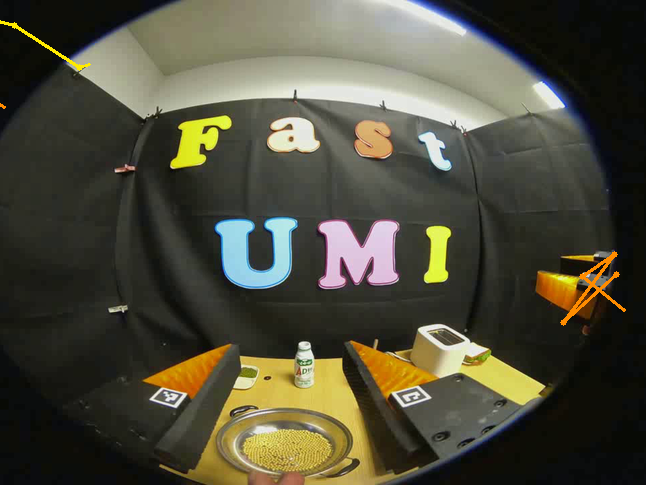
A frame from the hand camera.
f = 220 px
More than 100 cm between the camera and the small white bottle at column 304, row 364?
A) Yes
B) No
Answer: B
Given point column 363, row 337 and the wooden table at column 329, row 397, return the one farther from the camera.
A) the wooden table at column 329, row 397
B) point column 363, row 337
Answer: B
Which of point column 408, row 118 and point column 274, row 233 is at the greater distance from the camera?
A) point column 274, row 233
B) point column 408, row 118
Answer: B
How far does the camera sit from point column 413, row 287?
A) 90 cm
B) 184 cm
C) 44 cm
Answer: A
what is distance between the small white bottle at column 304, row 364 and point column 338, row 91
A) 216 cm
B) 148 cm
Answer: B
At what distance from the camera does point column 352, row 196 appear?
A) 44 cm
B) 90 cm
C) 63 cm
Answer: B
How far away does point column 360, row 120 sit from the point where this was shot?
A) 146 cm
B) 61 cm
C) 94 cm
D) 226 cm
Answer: C
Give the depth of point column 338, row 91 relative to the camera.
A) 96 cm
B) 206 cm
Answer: A
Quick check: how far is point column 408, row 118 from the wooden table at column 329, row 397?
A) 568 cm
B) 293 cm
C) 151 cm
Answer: C
